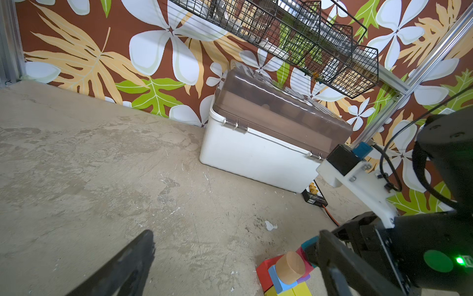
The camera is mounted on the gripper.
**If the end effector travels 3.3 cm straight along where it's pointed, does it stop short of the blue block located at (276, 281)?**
yes

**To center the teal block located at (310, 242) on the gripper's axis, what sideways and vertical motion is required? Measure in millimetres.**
108 mm right / 132 mm down

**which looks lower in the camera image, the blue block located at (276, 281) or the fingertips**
the blue block located at (276, 281)

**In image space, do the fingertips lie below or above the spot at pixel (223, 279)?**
above

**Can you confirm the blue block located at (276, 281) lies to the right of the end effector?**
yes

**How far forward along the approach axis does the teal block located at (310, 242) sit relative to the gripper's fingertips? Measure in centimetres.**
9.1 cm

